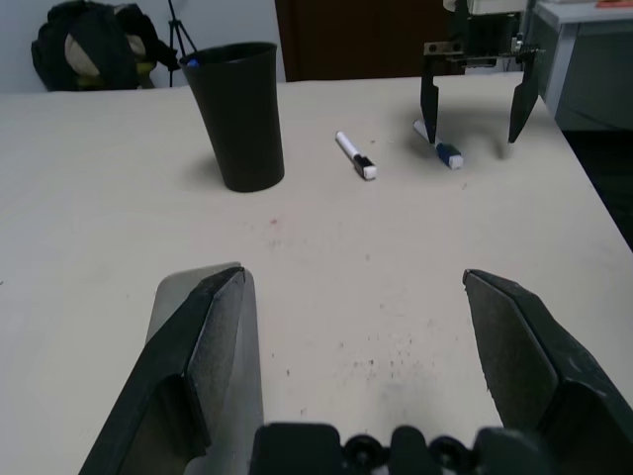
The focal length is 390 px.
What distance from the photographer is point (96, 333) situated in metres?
0.236

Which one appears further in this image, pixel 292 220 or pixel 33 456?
pixel 292 220

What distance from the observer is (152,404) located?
68mm

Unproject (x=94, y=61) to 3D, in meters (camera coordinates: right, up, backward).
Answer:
(-0.829, 0.663, -1.428)

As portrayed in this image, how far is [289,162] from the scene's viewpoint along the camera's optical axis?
15.82 inches

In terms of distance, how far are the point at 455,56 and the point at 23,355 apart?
14.62 inches

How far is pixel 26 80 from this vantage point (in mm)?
1526

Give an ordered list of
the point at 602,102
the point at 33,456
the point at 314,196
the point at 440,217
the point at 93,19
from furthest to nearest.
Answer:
the point at 602,102 → the point at 93,19 → the point at 314,196 → the point at 440,217 → the point at 33,456

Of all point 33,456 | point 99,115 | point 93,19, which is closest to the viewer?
point 33,456

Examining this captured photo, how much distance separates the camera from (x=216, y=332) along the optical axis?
92 mm

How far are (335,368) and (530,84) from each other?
0.285 m

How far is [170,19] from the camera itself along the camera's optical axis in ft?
6.831

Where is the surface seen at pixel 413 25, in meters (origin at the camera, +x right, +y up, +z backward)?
(0.470, 1.027, -1.837)

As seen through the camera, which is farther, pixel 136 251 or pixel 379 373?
pixel 136 251

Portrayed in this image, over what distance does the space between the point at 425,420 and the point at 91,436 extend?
15.7 centimetres

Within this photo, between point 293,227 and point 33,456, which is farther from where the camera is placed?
point 293,227

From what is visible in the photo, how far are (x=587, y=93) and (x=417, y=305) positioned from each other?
214.7cm

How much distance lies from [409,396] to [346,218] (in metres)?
0.157

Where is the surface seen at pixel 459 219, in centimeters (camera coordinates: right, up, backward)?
(10.8, 1.5, -28.9)

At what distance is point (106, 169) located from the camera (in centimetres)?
44.3

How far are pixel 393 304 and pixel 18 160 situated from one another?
20.88 inches

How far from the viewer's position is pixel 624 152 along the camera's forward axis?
188.2 centimetres

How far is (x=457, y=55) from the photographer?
31.0 cm
